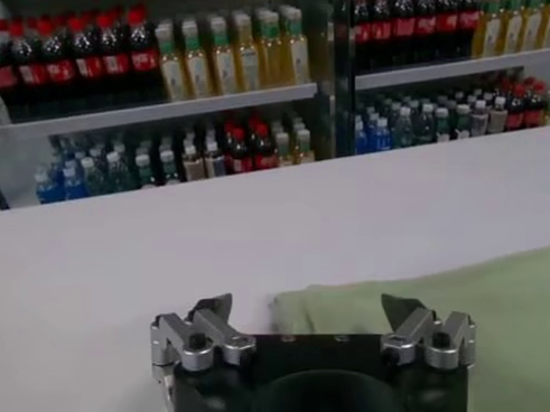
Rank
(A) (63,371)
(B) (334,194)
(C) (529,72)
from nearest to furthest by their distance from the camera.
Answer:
(A) (63,371) < (B) (334,194) < (C) (529,72)

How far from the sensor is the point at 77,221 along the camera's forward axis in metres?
0.389

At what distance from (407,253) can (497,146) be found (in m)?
0.257

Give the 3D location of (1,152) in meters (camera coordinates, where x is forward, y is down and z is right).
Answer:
(1.027, -0.145, -0.748)

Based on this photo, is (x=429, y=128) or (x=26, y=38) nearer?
(x=26, y=38)

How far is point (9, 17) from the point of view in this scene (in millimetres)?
1168

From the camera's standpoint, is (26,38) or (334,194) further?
(26,38)

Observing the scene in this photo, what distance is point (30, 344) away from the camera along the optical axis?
253 mm

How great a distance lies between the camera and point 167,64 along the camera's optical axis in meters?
1.023

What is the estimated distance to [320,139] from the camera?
116.8 cm

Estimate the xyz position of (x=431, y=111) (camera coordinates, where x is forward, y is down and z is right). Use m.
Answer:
(1.207, -0.312, 0.519)

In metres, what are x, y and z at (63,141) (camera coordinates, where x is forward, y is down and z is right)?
(1.288, -0.221, -0.727)

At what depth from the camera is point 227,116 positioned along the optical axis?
1.251 m

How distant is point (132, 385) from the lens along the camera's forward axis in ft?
0.719

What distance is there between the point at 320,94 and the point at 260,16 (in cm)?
27.6

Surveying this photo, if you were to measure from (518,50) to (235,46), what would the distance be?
91.2 cm

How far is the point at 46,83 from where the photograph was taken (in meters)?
0.994

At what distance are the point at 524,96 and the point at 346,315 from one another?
1.363 metres

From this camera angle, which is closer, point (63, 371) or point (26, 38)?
point (63, 371)

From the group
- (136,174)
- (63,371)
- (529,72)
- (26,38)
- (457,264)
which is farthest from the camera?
(529,72)

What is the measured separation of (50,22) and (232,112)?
555 millimetres

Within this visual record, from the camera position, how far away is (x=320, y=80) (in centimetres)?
106.1

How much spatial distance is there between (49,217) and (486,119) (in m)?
1.313
